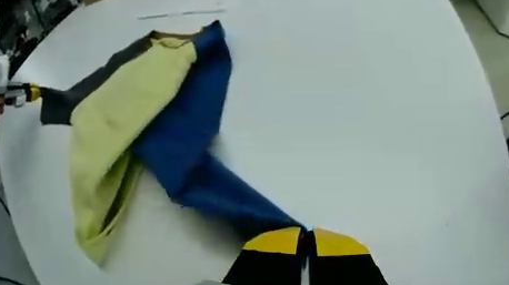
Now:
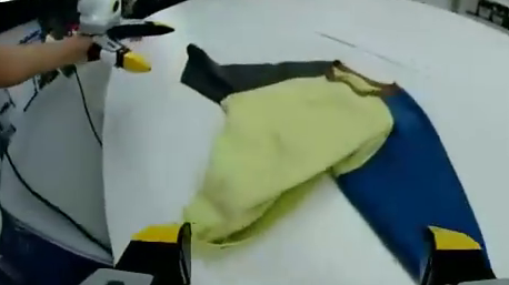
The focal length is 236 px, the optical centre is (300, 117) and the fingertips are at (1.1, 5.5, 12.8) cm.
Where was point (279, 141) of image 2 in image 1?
[110, 124]
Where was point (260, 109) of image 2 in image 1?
[95, 107]
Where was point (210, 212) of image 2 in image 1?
[85, 212]
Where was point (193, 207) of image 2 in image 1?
[77, 219]
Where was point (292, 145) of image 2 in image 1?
[120, 121]
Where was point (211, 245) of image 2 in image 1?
[96, 241]
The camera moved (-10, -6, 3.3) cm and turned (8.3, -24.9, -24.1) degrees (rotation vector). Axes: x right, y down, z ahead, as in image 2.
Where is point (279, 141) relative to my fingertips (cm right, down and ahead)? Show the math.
In image 1: (110, 124)
Lens distortion: too large to triangulate
Estimated depth ≈ 27.2 cm
Right of the camera = (x - centre x) × depth / focal length = (279 - 300) × 27.2 / 236 = -2.4 cm
Down from the camera = (y - centre y) × depth / focal length = (141 - 117) × 27.2 / 236 = 2.8 cm
Offset = (right, down, depth) - fingertips = (-2.4, 2.8, 27.2) - (1.1, 5.5, 12.8) = (-3.5, -2.7, 14.4) cm
Between the fingers? no
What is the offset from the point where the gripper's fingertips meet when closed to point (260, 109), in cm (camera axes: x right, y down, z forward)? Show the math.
In image 1: (95, 107)
Lens distortion: too large to triangulate
Estimated depth ≈ 35.3 cm
Right of the camera ≈ -6.1 cm
Down from the camera ≈ -1.3 cm
Offset = (right, down, depth) - fingertips = (-6.1, -1.3, 35.3) - (1.1, 5.5, 12.8) = (-7.2, -6.8, 22.5) cm
Between the fingers? no
